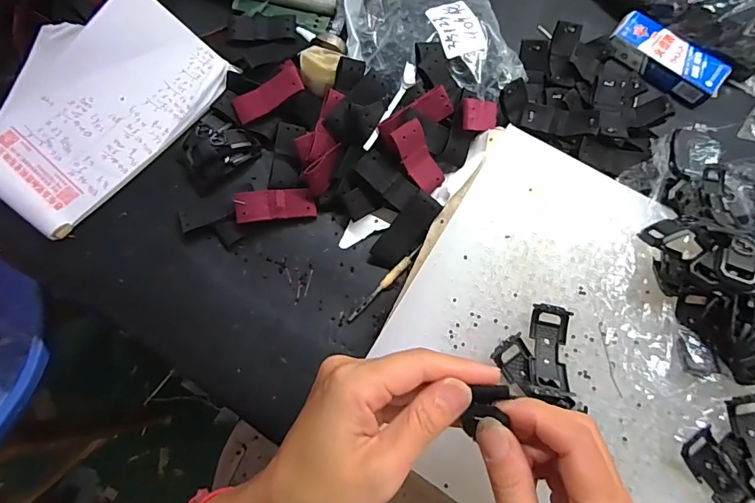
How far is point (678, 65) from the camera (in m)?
0.416
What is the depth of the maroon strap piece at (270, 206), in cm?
37.7
